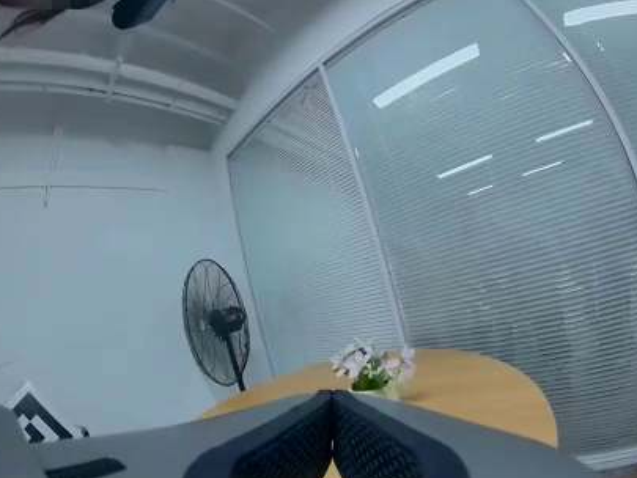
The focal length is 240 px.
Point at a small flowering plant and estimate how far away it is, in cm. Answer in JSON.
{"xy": [371, 373], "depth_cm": 48.6}
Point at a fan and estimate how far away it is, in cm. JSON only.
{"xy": [214, 319], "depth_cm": 132.0}
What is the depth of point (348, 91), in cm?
107.7
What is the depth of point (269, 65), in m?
1.407
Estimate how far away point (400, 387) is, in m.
0.633
